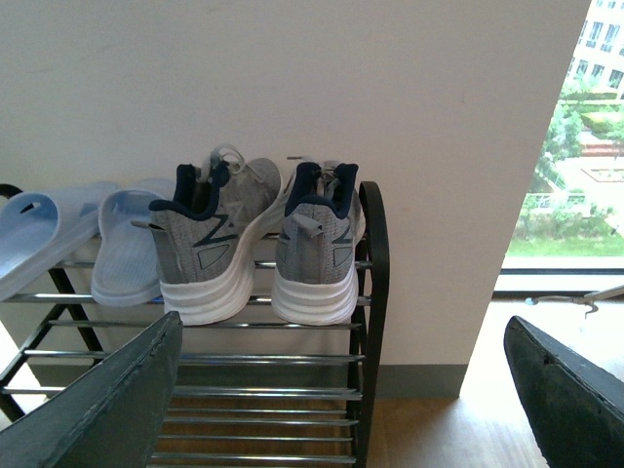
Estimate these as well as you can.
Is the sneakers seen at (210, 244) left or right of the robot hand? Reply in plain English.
In this image, the sneakers seen at (210, 244) sits on the gripper's left.
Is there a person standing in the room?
No, nobody is there.
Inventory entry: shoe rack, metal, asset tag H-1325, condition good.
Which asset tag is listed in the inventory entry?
The asset tag listed is H-1325.
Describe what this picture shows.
A pair of grey sneakers and a pair of pale slip-on shoes rest on a dark metal rack against a plain wall, with a bright window to the right and dark gripper fingers at the lower edges.
